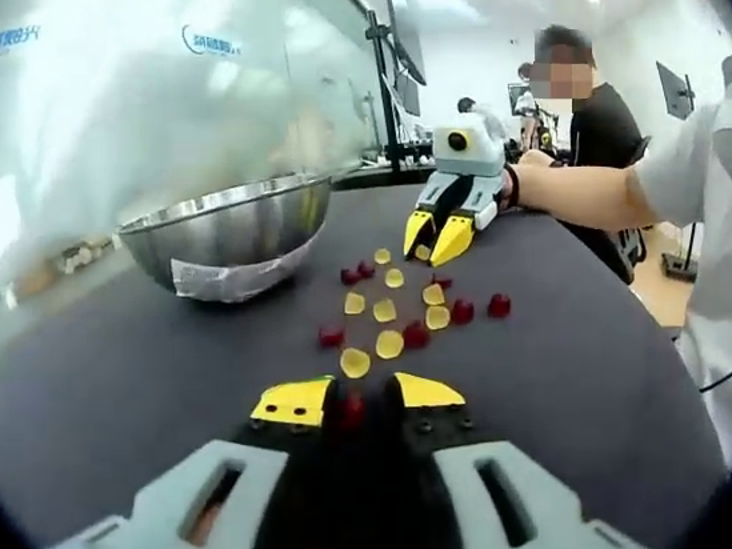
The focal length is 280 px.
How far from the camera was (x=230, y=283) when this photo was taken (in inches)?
7.06

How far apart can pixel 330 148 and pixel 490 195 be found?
4.427 feet

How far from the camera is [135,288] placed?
0.312 meters

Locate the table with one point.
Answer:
(120, 392)

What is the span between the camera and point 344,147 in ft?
5.336

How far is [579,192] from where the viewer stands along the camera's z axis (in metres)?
0.296

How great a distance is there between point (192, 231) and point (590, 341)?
0.811ft

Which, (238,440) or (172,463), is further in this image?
(172,463)

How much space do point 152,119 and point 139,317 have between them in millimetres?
528

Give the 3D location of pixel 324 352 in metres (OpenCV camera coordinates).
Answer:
(-0.024, 0.046, 0.161)

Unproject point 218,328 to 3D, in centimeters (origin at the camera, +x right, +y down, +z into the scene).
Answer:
(-11.5, 4.3, 19.6)

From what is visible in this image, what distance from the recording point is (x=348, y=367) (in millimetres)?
145

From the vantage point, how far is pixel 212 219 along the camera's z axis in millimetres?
148

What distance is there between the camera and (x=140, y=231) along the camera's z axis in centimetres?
14.3

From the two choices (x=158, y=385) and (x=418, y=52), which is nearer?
(x=158, y=385)

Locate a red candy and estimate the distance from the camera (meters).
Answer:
[350, 409], 0.115 meters

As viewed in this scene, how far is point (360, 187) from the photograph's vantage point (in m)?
1.320

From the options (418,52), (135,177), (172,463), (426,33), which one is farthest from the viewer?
(426,33)

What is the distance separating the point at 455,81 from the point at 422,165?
2.656 metres
